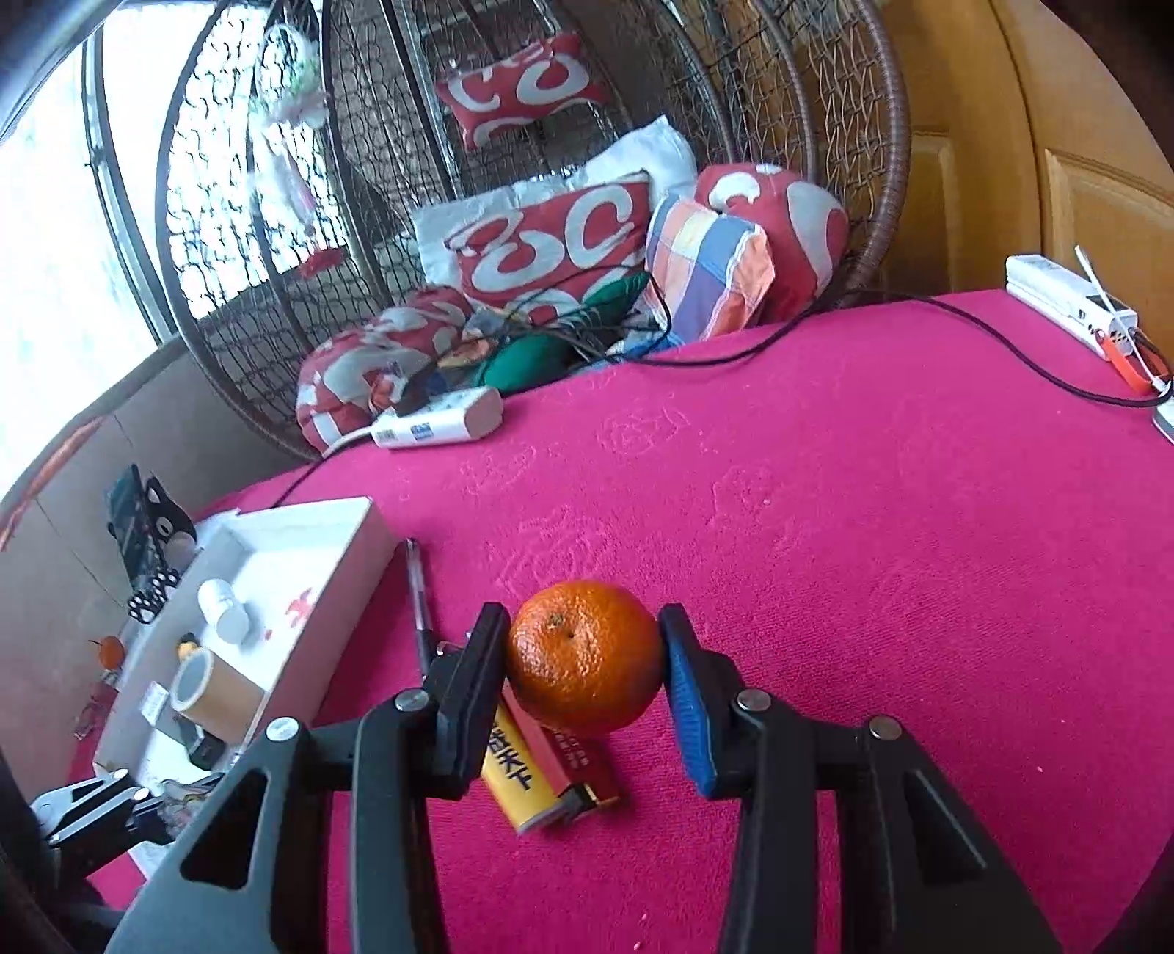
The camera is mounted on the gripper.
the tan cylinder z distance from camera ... 17.9 cm
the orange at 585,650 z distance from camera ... 9.7 cm
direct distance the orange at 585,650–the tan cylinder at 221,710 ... 24.7 cm
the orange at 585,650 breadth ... 3.8 cm
